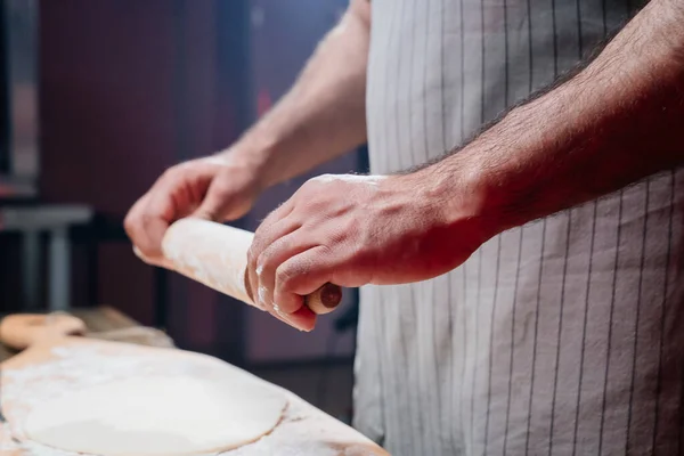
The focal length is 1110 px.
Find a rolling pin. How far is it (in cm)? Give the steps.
Location: (226, 261)
Opposite edges: (164, 234), (335, 307)
Size in the image = √((335 - 164)² + (307 - 234)²) = 186 px
True size ≈ 17.0 cm
Depth = focal length · true size / size in the image = 1110 · 17.0 / 186 = 101.5 cm
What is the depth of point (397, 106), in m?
1.072
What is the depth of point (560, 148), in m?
0.751
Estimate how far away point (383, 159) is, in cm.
110.4
